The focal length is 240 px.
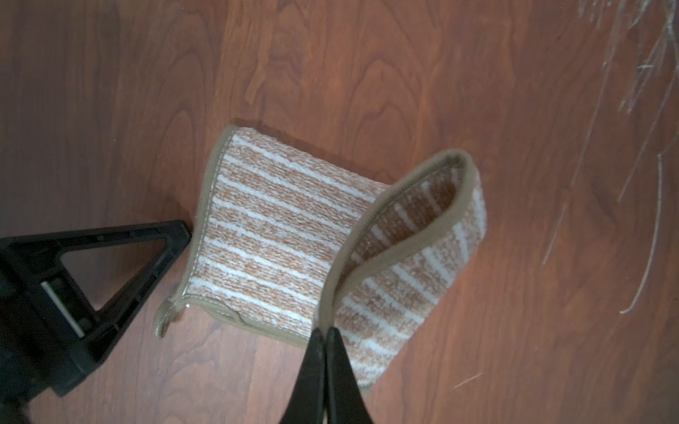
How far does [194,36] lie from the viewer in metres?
0.17

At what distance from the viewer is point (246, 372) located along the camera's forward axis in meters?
0.18

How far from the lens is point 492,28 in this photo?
0.17 metres

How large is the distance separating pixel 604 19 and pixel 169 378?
0.41 metres

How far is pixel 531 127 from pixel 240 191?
217 mm

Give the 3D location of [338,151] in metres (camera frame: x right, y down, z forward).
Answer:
(0.007, -0.040, 0.175)

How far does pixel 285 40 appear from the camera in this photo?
17.1 cm

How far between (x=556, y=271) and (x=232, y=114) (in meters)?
0.27

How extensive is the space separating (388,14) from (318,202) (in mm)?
138

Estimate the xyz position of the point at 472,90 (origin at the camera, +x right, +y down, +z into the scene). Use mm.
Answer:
(106, -82, 176)

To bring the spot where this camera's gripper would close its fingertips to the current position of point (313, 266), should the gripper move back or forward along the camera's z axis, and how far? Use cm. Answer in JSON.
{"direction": "forward", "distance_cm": 7.4}

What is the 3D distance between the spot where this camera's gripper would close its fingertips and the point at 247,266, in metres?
0.10

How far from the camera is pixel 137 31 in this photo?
0.17 metres

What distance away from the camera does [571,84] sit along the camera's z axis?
17.8 cm

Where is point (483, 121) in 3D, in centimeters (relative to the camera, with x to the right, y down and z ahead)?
(11.5, -6.1, 17.7)

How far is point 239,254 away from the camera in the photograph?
0.552 ft

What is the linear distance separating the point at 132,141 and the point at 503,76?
0.27 metres

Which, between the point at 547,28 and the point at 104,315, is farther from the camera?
the point at 547,28

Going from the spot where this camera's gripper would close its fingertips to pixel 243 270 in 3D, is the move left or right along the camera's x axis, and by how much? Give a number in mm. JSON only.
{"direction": "left", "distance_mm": 61}

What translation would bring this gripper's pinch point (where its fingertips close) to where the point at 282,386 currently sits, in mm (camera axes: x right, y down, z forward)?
(-36, 74, 84)

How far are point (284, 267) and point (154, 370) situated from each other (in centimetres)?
12.3

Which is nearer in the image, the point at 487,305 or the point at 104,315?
the point at 104,315

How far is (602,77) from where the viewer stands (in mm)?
178

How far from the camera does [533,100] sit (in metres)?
0.18
